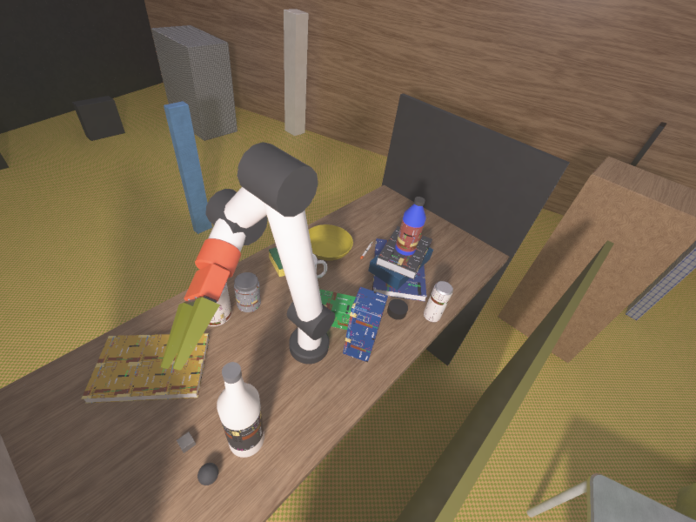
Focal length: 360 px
the bowl @ [330, 242] z distance from camera = 129 cm
range to the bottle @ [240, 412] = 63 cm
Euclidean distance the box @ [364, 324] to the bottle @ [240, 412] = 34 cm
the box @ [364, 324] depth (from camera) = 86 cm
depth at the book @ [401, 260] = 112 cm
depth to the surface at [263, 152] = 51 cm
closer to viewer the surface at [235, 198] vs the surface at [593, 273] = The surface at [235, 198]
